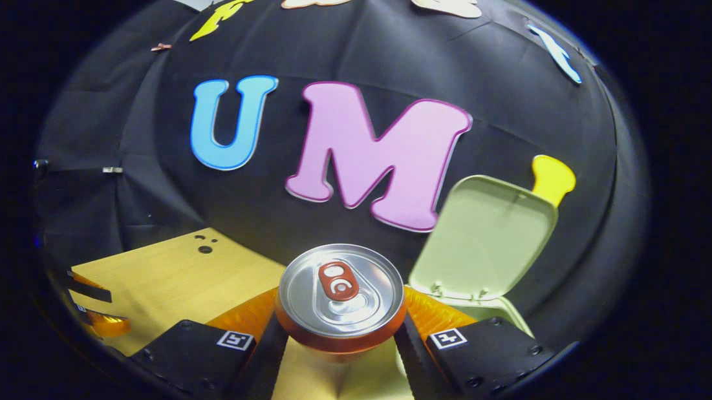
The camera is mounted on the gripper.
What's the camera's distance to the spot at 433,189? 39.4 cm
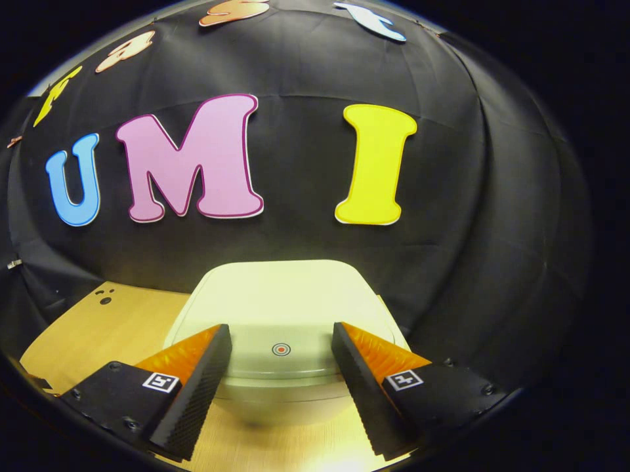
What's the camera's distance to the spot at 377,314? 18.6 cm
